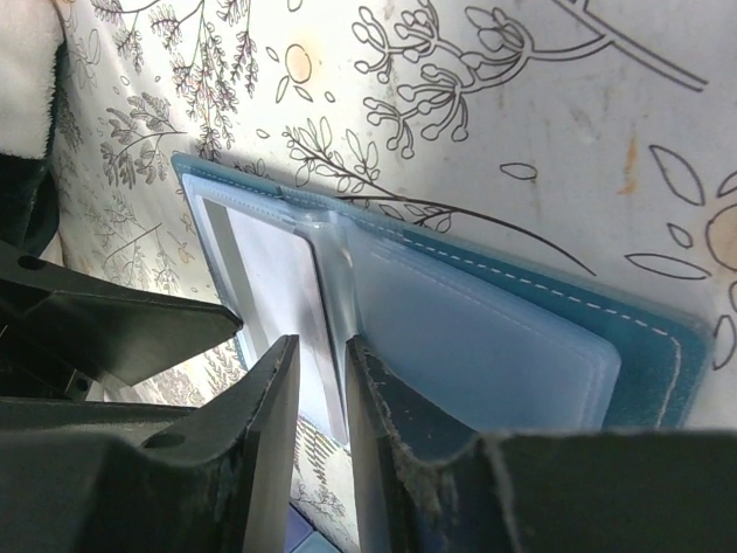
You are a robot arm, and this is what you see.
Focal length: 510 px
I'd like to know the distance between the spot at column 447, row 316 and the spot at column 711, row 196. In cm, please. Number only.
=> 5.5
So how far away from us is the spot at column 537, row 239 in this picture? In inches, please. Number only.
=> 3.7
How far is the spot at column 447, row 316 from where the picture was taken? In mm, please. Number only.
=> 115
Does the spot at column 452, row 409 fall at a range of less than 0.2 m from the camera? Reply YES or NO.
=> YES
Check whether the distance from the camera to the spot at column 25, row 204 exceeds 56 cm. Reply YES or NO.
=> NO
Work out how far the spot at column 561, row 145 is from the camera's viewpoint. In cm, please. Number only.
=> 8.4
